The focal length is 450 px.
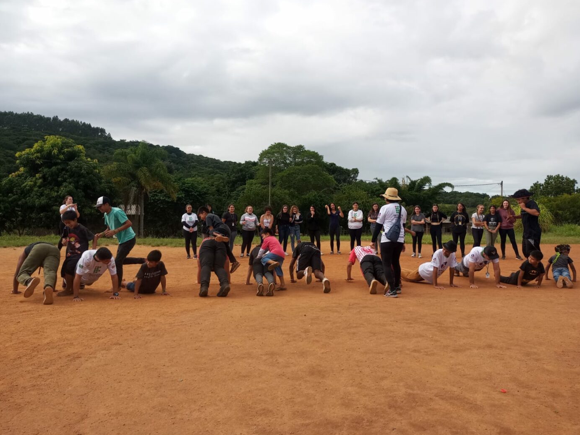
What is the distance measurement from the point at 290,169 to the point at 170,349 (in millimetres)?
46162

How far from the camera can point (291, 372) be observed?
4462 millimetres

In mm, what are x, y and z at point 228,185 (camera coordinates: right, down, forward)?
(-7545, -3965, 55085)

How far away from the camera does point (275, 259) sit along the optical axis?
346 inches

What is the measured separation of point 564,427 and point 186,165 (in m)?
67.0

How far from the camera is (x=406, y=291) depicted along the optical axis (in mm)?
8724

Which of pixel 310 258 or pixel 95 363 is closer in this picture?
pixel 95 363

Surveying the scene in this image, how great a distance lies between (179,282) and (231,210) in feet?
14.0

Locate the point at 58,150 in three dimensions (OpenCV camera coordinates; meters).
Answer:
(-16.06, -4.64, 31.14)

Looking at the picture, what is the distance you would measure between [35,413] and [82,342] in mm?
1807

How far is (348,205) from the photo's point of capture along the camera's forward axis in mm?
40829

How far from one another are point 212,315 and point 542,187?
5686cm

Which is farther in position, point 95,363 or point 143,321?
point 143,321

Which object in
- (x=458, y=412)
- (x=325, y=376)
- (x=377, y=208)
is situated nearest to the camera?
(x=458, y=412)

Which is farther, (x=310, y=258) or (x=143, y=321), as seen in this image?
(x=310, y=258)

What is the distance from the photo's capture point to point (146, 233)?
4233 centimetres

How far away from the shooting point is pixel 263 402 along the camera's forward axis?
12.6 feet

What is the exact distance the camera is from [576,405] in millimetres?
3750

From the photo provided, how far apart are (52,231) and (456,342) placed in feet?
105

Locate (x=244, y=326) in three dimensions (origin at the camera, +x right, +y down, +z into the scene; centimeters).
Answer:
(-61, 148, 609)

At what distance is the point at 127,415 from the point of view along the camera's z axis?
11.9ft

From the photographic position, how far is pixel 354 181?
59.5m

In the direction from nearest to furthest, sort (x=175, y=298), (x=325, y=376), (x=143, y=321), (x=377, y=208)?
1. (x=325, y=376)
2. (x=143, y=321)
3. (x=175, y=298)
4. (x=377, y=208)
